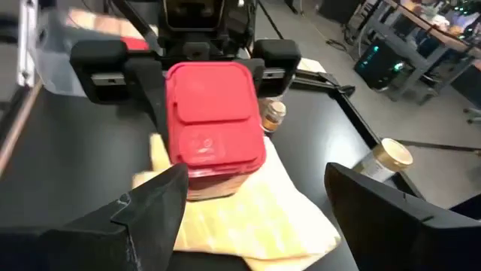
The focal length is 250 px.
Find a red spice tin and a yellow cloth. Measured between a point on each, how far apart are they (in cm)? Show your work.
Red spice tin: pixel (216, 134), depth: about 13.0 cm
Yellow cloth: pixel (263, 225), depth: about 34.5 cm
Difference in the image plane: about 13.7 cm
Depth difference = 34.5 - 13.0 = 21.5 cm
Straight-line distance = sqrt(difference in the image plane^2 + depth difference^2) = sqrt(13.7^2 + 21.5^2) = 25.5 cm
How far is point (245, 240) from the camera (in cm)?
32.4
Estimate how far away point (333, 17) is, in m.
4.274
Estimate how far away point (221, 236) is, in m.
0.314
